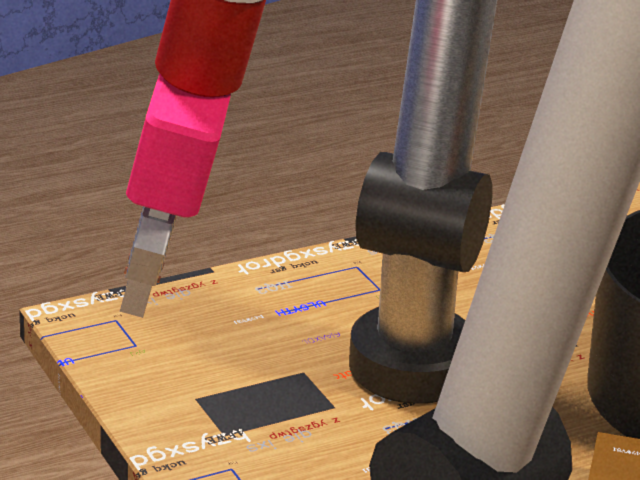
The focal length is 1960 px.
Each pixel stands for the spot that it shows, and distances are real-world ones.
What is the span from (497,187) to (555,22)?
77.3cm

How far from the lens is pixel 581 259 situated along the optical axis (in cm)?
98.6

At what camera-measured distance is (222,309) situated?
5.159ft

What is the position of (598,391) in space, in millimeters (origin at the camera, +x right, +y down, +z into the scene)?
(208, 113, 1464)

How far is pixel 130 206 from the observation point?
3.31 m

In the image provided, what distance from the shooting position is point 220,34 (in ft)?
3.81

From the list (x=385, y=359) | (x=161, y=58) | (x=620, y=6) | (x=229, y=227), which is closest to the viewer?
(x=620, y=6)

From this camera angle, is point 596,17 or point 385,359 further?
point 385,359

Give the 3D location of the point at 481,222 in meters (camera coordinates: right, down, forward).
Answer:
(0.119, -0.013, 1.439)

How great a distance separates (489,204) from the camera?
1450mm

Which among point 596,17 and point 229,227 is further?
point 229,227

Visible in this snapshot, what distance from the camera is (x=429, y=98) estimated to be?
1.39 m

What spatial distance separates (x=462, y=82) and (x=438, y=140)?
45mm

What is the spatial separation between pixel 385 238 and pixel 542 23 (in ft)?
8.95

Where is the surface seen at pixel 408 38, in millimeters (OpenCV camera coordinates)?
(180, -409, 3978)

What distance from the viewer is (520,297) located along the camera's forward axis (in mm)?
1006

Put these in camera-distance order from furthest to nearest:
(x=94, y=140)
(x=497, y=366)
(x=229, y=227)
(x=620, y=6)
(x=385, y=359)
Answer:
(x=94, y=140) → (x=229, y=227) → (x=385, y=359) → (x=497, y=366) → (x=620, y=6)

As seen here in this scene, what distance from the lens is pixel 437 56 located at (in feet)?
4.52

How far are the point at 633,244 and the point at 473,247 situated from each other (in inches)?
6.05

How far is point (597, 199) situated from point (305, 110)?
106.91 inches

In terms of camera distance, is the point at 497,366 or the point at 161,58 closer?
the point at 497,366

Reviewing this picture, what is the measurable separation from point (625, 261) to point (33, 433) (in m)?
1.39

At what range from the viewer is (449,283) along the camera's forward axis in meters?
1.45
